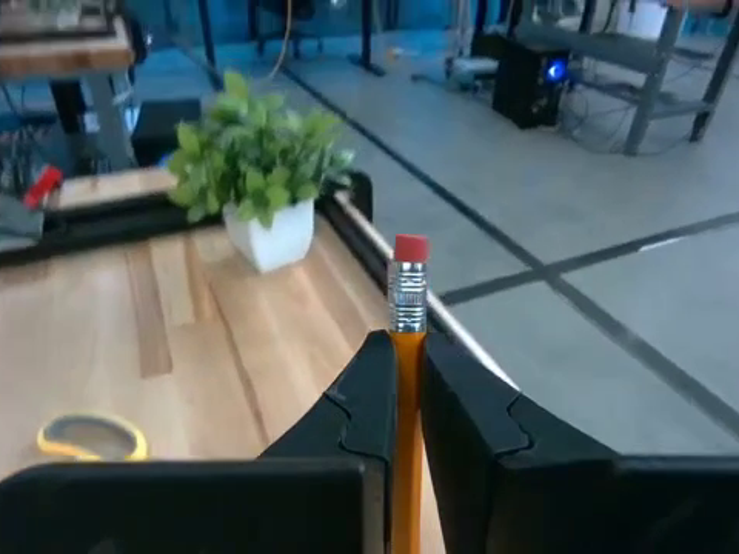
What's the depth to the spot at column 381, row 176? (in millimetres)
~2633 millimetres

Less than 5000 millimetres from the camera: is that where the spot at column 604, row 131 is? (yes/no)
Yes

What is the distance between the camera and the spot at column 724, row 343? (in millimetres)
~1628 millimetres

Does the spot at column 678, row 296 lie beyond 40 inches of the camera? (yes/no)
Yes

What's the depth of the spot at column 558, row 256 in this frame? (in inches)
~80.2 inches

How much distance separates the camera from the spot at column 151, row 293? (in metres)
~0.450 metres

